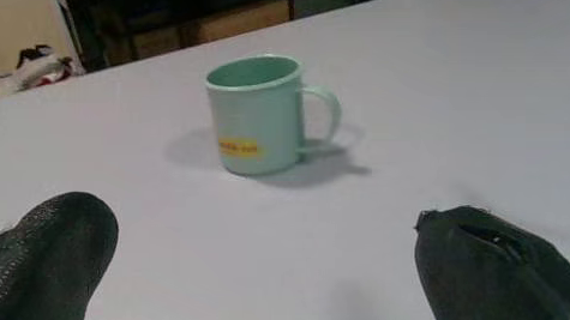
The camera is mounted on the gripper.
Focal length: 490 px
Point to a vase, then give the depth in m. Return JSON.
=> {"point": null, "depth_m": null}
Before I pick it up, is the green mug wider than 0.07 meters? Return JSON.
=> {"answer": true}
